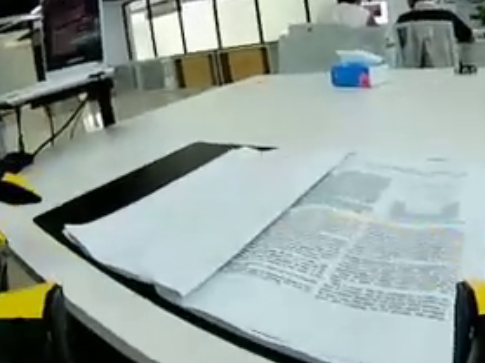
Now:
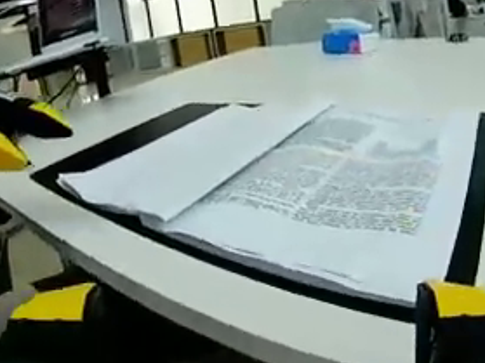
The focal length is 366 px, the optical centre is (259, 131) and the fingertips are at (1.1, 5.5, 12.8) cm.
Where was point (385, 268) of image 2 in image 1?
[415, 359]
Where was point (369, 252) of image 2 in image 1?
[398, 341]
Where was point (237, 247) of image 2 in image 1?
[262, 332]
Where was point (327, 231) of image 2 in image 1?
[353, 314]
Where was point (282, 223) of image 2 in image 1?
[306, 302]
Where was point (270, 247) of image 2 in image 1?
[295, 332]
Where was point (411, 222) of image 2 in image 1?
[438, 305]
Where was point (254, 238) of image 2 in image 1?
[278, 321]
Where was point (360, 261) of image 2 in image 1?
[390, 351]
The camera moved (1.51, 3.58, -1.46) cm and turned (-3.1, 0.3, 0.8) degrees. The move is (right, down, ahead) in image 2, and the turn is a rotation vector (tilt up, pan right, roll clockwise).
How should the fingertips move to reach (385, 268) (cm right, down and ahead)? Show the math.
Same point in image 1: (415, 359)
Lens distortion: too large to triangulate
Depth by eye ≈ 16.8 cm
Right of the camera ≈ 6.3 cm
Down from the camera ≈ 6.9 cm
Offset = (right, down, depth) − fingertips = (6.3, 6.9, 16.8) − (1.1, 5.5, 12.8) = (5.2, 1.4, 4.0) cm
Would the fingertips close on that exact spot? no
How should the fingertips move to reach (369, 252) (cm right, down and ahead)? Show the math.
Same point in image 1: (398, 341)
Lens distortion: too large to triangulate
Depth by eye ≈ 18.2 cm
Right of the camera ≈ 5.9 cm
Down from the camera ≈ 6.5 cm
Offset = (right, down, depth) − fingertips = (5.9, 6.5, 18.2) − (1.1, 5.5, 12.8) = (4.8, 1.0, 5.4) cm
Would the fingertips close on that exact spot? no
